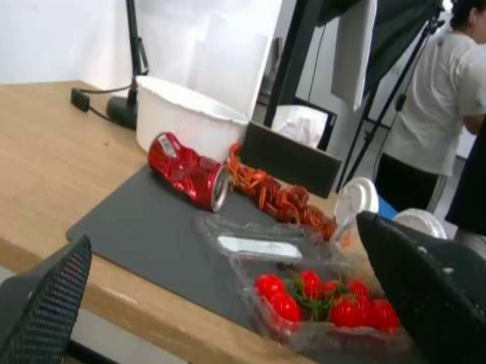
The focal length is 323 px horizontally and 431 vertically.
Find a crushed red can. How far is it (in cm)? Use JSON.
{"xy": [189, 173], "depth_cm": 46.3}
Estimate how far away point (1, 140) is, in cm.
42.7
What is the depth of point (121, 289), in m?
0.272
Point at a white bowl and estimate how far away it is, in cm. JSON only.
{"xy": [182, 119], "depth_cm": 52.1}
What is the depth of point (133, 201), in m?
0.411
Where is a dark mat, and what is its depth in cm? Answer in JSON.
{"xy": [156, 228], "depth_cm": 37.1}
